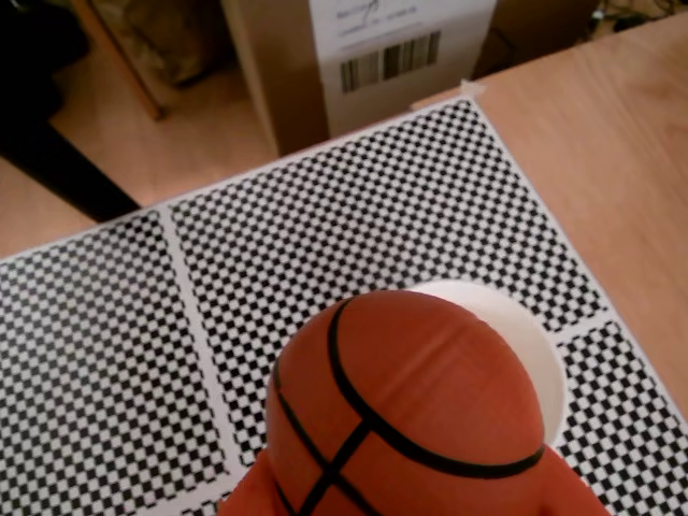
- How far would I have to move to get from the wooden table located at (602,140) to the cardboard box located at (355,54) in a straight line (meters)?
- 0.258 m
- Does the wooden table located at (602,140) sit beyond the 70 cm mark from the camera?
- Nope.
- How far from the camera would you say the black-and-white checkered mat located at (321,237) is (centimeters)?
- Around 28.8 cm.
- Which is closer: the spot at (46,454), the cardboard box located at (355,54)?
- The spot at (46,454) is nearer the lens.
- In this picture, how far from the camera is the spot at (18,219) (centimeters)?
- 84.5 cm from the camera.
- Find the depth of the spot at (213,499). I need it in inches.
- I'd estimate 9.2 in.
